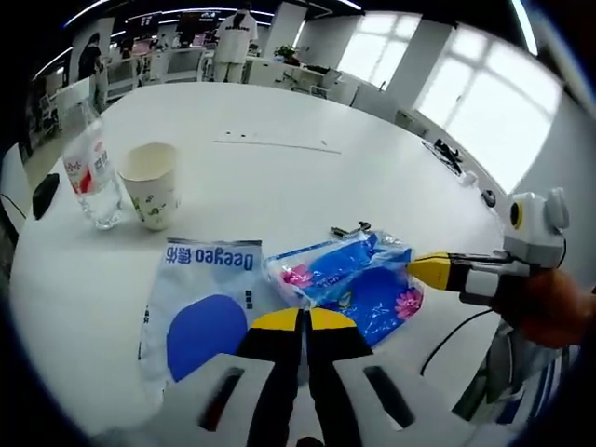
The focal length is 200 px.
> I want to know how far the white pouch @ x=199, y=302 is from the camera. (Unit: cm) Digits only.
14.6
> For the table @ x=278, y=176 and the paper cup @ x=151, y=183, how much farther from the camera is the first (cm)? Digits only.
18.1
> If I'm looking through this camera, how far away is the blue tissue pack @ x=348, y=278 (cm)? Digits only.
14.9
